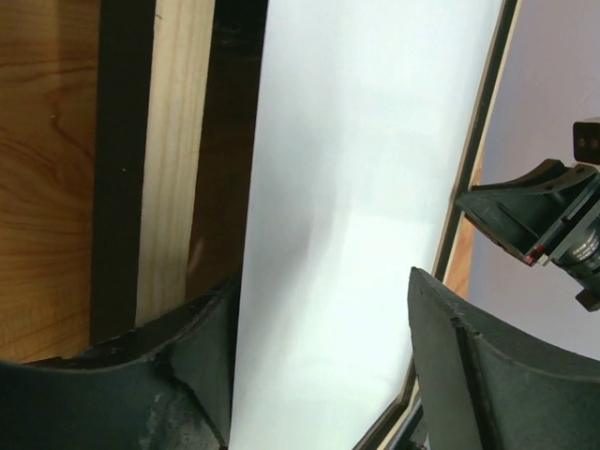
[request] How much distance separates the camera from pixel x=321, y=56, in inches? Roughly is fine. Tell me briefly.
[reply] It's roughly 7 in from the lens.
[request] Quick one: depth of pixel x=412, y=218, in inches? Roughly is fine. Tell me briefly.
[reply] Depth: 12 in.
[request] Is the gap between the camera and pixel x=99, y=239 smaller than 2.6 in? True or false?
[reply] False
[request] Q: distance between pixel x=412, y=218 and pixel x=321, y=56, in inches? Roughly is fine. Tell me briefly.
[reply] approx 7 in
[request] Find the distance between pixel x=324, y=113 and the camera. In inches, please. Roughly is fine. Tell me briefly.
[reply] About 7 in.
